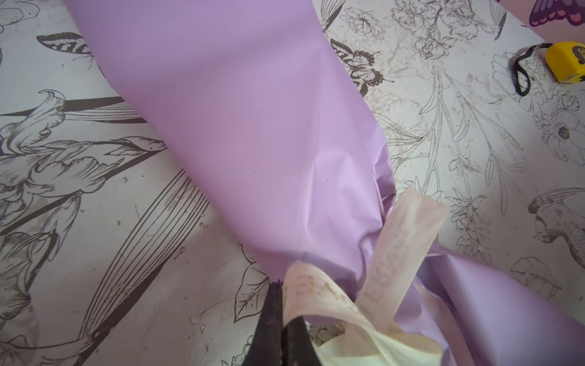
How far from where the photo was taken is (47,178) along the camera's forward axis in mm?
148

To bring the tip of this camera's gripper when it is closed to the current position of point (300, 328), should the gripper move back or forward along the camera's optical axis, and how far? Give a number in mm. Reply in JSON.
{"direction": "back", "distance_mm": 28}

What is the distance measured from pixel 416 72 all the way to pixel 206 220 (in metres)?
0.294

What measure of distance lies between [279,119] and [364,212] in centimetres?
7.0

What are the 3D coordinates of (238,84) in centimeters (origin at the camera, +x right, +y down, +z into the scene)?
(-2.3, -4.6, 10.8)

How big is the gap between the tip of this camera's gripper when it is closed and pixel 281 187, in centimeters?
4.7

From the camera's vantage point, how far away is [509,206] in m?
0.208

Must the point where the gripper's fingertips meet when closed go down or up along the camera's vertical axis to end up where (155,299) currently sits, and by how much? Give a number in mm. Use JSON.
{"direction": "down", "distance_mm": 23}

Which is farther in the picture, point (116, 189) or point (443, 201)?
point (443, 201)

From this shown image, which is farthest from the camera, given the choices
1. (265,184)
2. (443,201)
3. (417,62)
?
(417,62)

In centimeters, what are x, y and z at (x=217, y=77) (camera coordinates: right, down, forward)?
(-3.4, -5.0, 10.9)

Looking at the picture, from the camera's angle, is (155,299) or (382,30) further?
(382,30)

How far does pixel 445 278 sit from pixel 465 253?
8.8 cm

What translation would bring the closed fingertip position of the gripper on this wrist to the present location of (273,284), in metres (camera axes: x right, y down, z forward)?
(-0.003, -0.008, -0.004)

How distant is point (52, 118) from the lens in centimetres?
16.4

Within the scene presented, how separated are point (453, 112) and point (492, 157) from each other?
6.2cm

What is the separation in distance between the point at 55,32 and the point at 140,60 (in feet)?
0.550

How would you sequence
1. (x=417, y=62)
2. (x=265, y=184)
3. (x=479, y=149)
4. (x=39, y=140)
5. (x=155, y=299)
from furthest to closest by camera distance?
(x=417, y=62) → (x=479, y=149) → (x=39, y=140) → (x=155, y=299) → (x=265, y=184)

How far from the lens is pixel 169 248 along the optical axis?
14.6 cm

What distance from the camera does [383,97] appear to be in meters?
0.233

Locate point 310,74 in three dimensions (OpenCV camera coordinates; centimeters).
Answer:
(1.6, -5.4, 11.3)

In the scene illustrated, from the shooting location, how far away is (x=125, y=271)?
137 millimetres

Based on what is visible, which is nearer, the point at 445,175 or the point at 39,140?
the point at 39,140

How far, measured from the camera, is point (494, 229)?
7.69 inches

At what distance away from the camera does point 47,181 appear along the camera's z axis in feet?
0.485

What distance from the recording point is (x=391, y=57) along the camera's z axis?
0.260 meters

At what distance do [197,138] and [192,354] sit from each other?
12.4 cm
